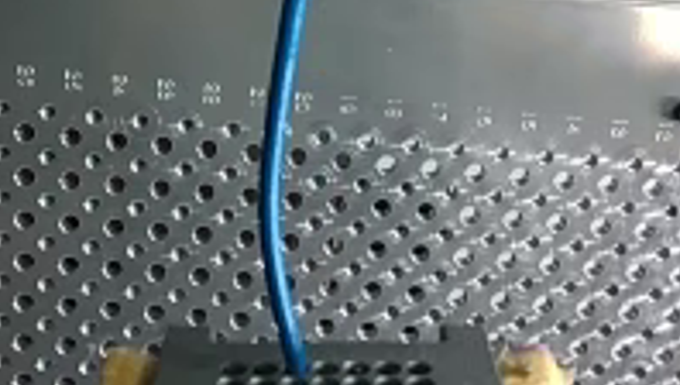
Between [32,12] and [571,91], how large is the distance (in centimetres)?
23.3

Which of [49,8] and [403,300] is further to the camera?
[403,300]

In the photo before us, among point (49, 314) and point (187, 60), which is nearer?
point (187, 60)

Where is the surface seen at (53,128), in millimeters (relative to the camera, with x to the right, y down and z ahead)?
(-125, -28, 450)

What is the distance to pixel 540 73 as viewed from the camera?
1.479 ft

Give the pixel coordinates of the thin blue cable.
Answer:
(279, 139)

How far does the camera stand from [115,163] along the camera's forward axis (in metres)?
0.455

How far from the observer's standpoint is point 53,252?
0.465 m

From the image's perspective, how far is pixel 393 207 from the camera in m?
0.465

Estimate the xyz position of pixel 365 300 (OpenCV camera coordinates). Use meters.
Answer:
(0.012, 0.050, 0.476)

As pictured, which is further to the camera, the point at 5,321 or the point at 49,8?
the point at 5,321

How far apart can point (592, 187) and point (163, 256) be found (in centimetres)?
19.6

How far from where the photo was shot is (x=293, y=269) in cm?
47.2

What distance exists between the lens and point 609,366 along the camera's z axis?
48.9 cm

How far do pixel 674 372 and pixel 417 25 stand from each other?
206 mm

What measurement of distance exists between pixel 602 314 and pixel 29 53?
0.283 meters

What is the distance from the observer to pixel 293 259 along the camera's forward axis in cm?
47.0

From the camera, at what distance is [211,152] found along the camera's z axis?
0.459 meters
